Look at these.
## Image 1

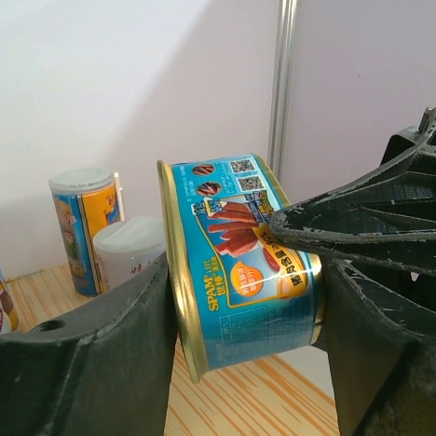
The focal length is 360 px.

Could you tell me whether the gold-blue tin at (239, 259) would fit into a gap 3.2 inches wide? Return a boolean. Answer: True
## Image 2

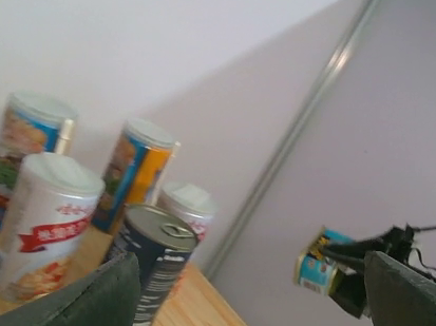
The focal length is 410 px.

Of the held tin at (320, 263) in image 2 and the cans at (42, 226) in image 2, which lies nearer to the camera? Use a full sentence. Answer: Between the cans at (42, 226) in image 2 and the held tin at (320, 263) in image 2, the nearer to the camera turns out to be the cans.
